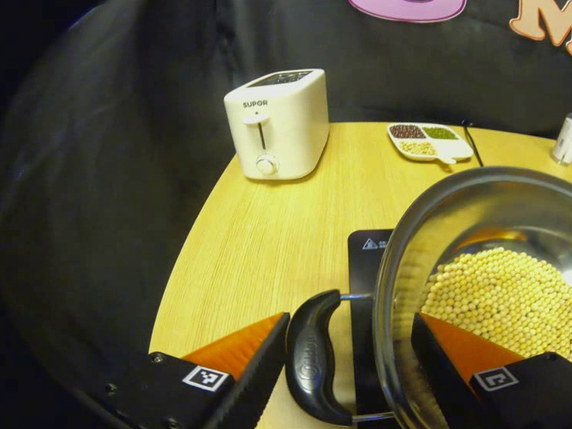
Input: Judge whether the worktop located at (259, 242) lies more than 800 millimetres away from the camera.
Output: No
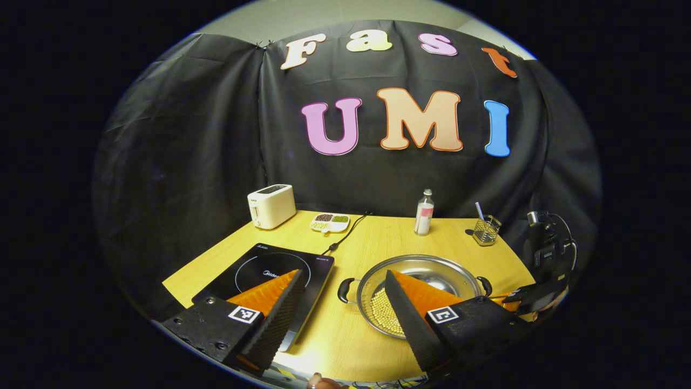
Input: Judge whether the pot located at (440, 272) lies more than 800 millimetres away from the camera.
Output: No
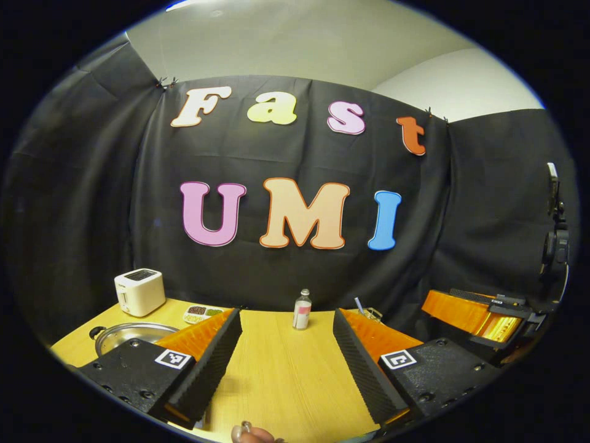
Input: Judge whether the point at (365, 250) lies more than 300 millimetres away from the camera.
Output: Yes
